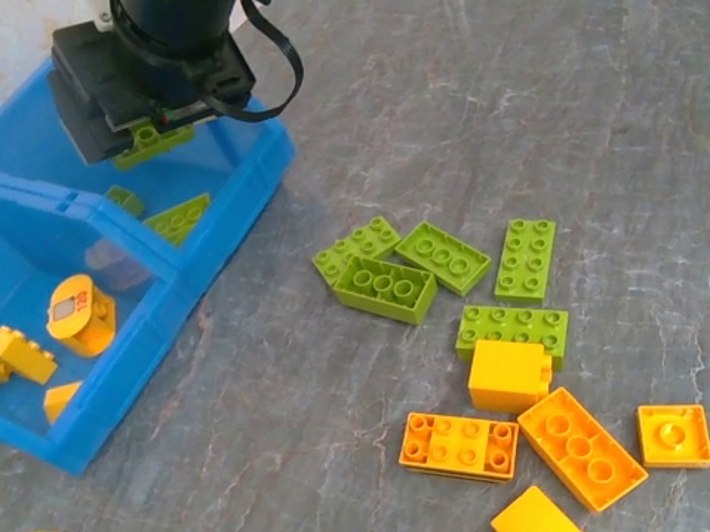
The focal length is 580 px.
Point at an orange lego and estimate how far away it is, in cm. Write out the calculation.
Pixel: (592, 463)
Edge pixels: (540, 402), (622, 496)
Span in pixels = sqrt((622 - 540)**2 + (496 - 402)**2) = 125 px
Actual span ~ 6.4 cm
Distance from the camera = focal length * actual span / span in pixels = 580 * 6.4 / 125 = 29.7 cm
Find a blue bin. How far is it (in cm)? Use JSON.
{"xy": [12, 218], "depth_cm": 45.3}
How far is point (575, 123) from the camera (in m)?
0.452
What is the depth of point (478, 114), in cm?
48.9
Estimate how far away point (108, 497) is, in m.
0.400
